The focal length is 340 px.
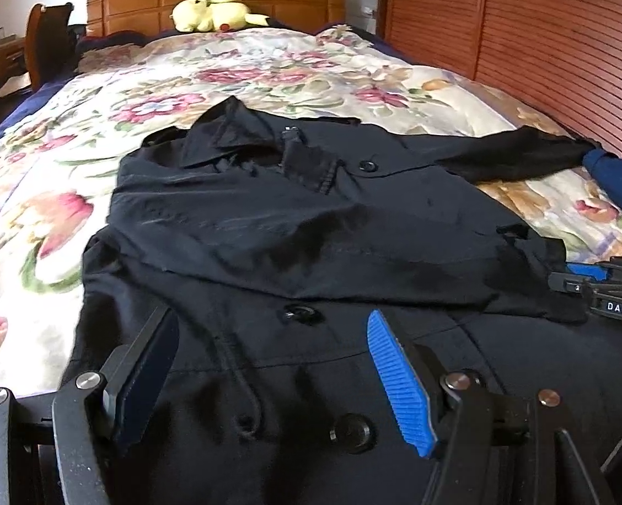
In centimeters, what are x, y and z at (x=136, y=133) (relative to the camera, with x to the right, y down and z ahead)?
(-29.5, -20.1, 50.0)

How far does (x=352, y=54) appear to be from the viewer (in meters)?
1.096

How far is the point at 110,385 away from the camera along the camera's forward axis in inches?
2.65

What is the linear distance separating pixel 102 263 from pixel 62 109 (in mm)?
660

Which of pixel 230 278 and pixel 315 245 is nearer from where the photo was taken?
pixel 230 278

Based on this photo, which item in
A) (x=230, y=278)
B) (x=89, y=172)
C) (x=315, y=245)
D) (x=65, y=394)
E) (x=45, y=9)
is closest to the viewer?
(x=65, y=394)

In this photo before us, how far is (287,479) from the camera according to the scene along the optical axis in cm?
13.6

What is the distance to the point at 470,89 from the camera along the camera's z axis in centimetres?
69.6

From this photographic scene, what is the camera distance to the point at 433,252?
292mm

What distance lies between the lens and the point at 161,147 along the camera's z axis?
40.9cm

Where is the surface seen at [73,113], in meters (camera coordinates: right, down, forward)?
(-0.546, -0.319, 0.598)

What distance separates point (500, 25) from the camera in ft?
2.571

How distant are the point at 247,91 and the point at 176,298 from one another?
617 millimetres

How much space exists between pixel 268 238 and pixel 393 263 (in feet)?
0.348

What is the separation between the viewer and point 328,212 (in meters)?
0.317

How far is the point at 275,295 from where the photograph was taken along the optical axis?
24.7 cm

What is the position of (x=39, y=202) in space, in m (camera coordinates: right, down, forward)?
(-0.349, -0.060, 0.334)

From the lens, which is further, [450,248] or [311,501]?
[450,248]

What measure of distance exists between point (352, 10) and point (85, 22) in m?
1.515

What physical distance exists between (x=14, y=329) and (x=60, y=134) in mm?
492

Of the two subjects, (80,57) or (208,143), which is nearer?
(208,143)

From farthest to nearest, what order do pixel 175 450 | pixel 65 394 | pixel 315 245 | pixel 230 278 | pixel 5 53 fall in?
pixel 5 53 > pixel 315 245 > pixel 230 278 > pixel 175 450 > pixel 65 394

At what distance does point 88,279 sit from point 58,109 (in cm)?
67.9
